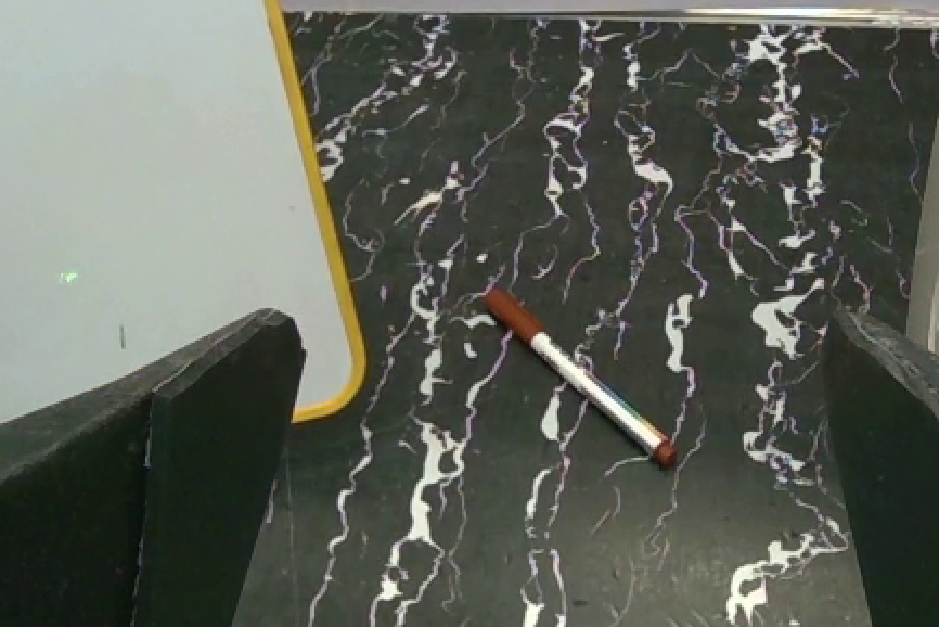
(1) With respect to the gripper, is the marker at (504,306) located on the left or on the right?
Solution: I'm going with left.
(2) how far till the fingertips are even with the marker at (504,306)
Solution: 21.0 cm more.
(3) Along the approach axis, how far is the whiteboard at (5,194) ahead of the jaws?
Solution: 18.7 cm or so.
